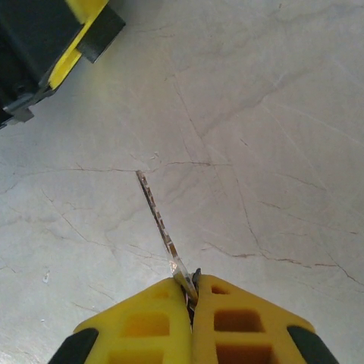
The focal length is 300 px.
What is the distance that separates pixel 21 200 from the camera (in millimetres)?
244

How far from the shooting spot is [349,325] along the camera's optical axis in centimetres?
13.8

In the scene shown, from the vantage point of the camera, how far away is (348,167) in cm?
13.7

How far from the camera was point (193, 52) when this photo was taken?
0.564 ft

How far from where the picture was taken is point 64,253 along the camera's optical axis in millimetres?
222

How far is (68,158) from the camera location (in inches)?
8.60

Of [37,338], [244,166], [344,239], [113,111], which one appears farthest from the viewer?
[37,338]

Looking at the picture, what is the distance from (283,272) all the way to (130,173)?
10.9 centimetres

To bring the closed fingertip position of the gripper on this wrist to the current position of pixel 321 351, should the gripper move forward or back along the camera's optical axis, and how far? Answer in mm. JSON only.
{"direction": "back", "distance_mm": 39}

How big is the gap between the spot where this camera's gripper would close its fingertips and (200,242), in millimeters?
80

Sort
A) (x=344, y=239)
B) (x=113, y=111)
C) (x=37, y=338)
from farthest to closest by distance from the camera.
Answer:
(x=37, y=338) → (x=113, y=111) → (x=344, y=239)

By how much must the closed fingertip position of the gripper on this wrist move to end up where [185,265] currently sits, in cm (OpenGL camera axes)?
(-0.1, -1.4, -8.4)

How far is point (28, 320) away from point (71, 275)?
6.7 centimetres

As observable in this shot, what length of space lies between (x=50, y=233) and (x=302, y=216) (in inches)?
7.17

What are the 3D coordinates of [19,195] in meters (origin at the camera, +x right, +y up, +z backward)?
(-0.133, -0.011, -0.245)

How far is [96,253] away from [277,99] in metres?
0.153

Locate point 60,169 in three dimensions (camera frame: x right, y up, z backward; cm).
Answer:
(-9.1, 0.9, -22.3)

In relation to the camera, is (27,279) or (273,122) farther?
(27,279)

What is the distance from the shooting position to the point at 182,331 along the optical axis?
0.061 m

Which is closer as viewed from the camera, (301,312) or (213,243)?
(301,312)

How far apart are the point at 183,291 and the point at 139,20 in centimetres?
17.2

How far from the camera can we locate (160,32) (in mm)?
182

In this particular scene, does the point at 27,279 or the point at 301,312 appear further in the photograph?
the point at 27,279

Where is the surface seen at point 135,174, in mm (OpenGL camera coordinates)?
(-29, 5, -192)

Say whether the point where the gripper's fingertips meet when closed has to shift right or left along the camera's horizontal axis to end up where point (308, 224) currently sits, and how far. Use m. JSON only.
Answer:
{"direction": "right", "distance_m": 0.060}

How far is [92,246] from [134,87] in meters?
0.112

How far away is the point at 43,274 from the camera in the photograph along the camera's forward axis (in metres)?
0.233
